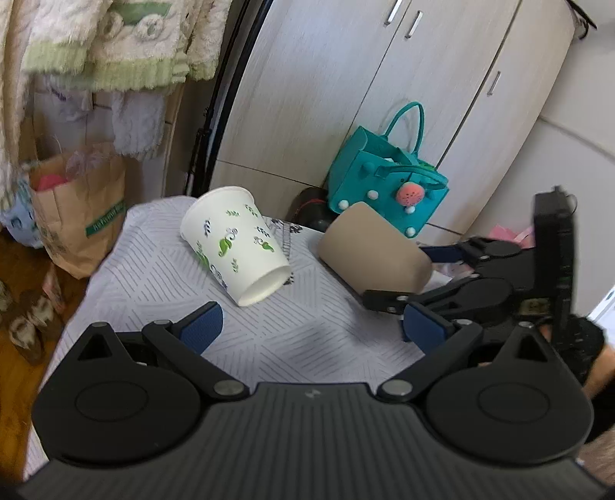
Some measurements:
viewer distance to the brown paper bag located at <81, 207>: 593 mm
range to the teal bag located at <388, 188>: 700 mm
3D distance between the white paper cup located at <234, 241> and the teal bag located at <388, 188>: 569 mm
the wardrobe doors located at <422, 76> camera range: 702 mm
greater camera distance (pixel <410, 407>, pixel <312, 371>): pixel <312, 371>
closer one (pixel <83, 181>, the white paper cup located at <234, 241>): the white paper cup located at <234, 241>
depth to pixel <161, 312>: 187 mm
